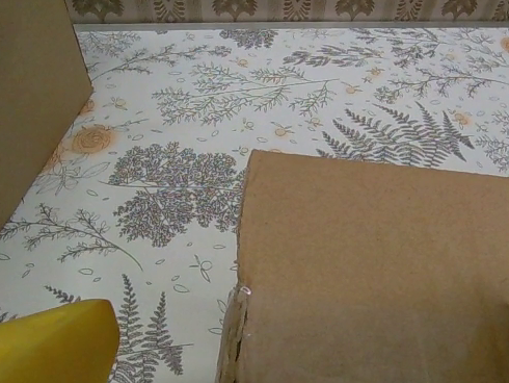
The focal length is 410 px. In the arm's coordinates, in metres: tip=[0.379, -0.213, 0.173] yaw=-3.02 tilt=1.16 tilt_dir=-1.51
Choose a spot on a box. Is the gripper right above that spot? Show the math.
Box: at (387, 276)
Where the gripper would land: (317, 315)
Gap right in the image ≈ 0.016 m
Gap up in the image ≈ 0.007 m
Image right, in the arm's axes = (cos(yaw), sin(yaw)) = (cos(-3.02), sin(-3.02)) = (-0.993, -0.121)
Image up, in the arm's axes = (-sin(yaw), cos(yaw)) = (0.121, -0.993)
Move = gap right * image right + gap up * image up = 0.016 * (-0.993, -0.121) + 0.007 * (0.121, -0.993) = (-0.015, -0.009) m
Target = tip + move = (0.379, -0.213) + (-0.015, -0.009) = (0.364, -0.222) m
Length of the move = sqrt((-0.015)^2 + (-0.009)^2) = 0.017 m
Lined up (within 0.02 m)? 0.017 < 0.02, so yes
